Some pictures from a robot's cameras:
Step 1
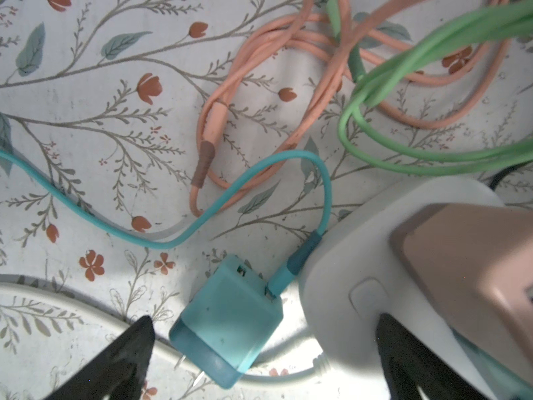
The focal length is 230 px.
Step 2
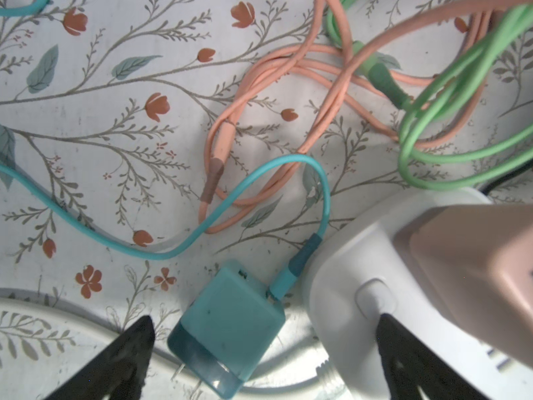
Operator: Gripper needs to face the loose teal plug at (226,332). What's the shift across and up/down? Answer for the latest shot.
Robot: left: 1.7 centimeters, down: 1.0 centimeters
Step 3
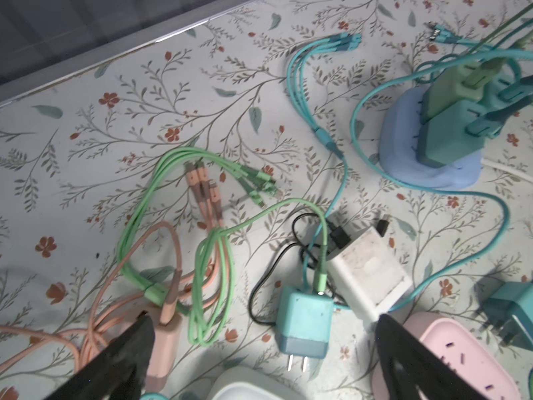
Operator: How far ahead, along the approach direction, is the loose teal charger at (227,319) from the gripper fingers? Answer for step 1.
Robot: 1.1 centimeters
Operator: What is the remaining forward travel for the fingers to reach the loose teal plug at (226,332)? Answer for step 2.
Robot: 0.6 centimeters
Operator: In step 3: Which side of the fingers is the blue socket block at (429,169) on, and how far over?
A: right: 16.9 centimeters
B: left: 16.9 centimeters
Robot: A
